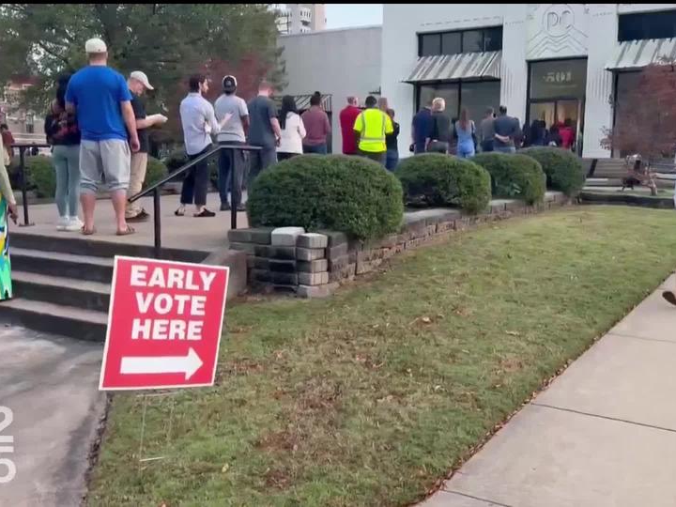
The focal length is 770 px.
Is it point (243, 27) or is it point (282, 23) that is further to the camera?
point (282, 23)

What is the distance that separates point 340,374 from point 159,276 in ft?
4.74

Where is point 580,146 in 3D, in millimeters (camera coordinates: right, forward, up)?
(7738, 24309, 3398)

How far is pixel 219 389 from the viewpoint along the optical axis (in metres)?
4.76

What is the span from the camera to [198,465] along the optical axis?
12.7 ft

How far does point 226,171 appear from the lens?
10.1 metres

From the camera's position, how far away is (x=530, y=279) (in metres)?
6.87

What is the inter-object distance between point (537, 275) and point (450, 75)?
66.8 feet

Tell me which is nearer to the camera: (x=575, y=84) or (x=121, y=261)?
(x=121, y=261)

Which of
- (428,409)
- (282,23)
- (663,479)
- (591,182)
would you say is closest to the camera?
(663,479)

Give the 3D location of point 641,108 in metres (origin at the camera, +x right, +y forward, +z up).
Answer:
(7.07, 17.69, 3.38)

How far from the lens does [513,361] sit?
16.6 feet

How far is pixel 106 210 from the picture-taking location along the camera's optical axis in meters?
10.7

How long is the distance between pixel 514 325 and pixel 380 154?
5566mm

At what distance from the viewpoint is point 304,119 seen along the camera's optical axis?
11196 mm

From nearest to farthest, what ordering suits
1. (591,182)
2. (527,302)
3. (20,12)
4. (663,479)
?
(663,479)
(527,302)
(591,182)
(20,12)

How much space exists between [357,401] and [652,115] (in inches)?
582

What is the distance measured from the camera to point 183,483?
3.71 m

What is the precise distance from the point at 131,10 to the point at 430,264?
17.7 meters

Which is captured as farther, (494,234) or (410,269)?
(494,234)

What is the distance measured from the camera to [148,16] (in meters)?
22.3

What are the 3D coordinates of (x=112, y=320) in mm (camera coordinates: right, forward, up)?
(-1102, 3828, -328)

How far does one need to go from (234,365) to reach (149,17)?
19301 millimetres
